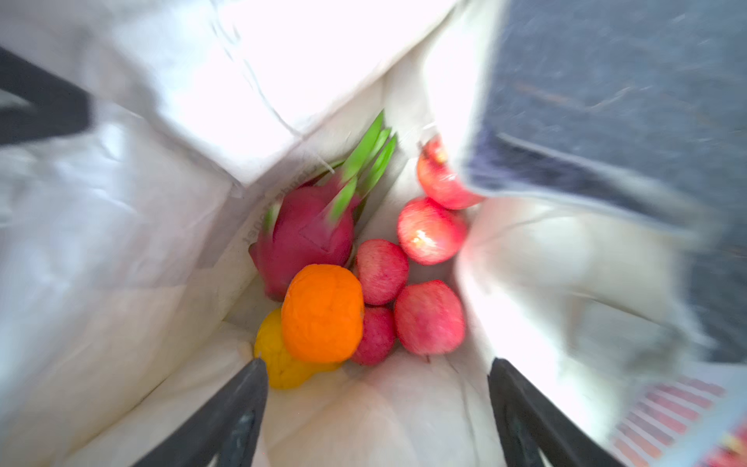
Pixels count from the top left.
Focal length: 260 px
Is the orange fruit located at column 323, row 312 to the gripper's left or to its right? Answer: left
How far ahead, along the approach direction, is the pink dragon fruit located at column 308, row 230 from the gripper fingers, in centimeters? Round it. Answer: 14 cm
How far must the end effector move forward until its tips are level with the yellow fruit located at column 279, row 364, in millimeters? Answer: 88 mm
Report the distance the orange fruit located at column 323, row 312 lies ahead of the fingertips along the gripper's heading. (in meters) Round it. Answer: 0.07 m
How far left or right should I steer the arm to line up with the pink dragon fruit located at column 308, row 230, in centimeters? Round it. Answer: left 5 cm
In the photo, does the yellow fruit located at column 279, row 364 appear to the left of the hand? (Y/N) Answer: Y
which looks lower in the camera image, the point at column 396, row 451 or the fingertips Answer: the point at column 396, row 451
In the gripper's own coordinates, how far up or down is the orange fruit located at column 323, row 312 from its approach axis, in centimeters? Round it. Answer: down 4 cm
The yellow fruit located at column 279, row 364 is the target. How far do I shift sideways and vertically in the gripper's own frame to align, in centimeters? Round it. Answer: left 8 cm, down 11 cm
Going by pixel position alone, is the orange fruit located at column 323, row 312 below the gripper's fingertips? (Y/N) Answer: N
